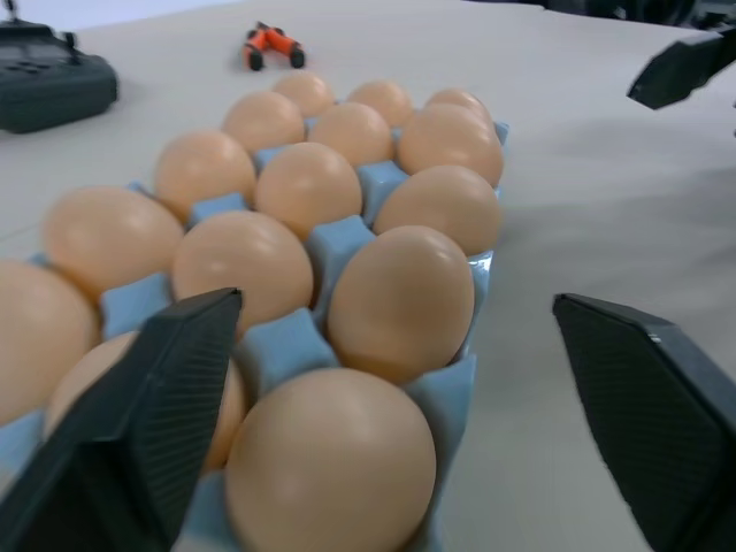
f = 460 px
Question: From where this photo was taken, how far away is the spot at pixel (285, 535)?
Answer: 0.085 m

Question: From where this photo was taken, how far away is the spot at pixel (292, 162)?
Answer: 0.169 m

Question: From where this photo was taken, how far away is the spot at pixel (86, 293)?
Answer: 0.138 m

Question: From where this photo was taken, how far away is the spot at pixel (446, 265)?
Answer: 0.127 m

